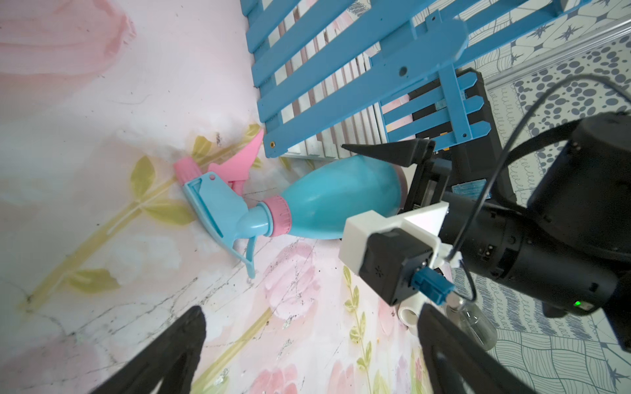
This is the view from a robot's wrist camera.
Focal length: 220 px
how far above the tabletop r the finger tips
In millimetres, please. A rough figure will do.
approximately 97 millimeters

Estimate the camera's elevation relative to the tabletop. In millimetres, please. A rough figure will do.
approximately 170 millimeters

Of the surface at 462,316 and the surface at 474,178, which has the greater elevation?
the surface at 474,178

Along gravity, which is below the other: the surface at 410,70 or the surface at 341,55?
the surface at 341,55

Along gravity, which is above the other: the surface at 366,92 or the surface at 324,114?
the surface at 366,92

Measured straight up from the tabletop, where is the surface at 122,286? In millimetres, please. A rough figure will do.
approximately 0 millimeters

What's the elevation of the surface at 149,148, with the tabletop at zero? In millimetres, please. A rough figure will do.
approximately 0 millimeters

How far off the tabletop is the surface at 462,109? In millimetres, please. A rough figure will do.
approximately 142 millimeters

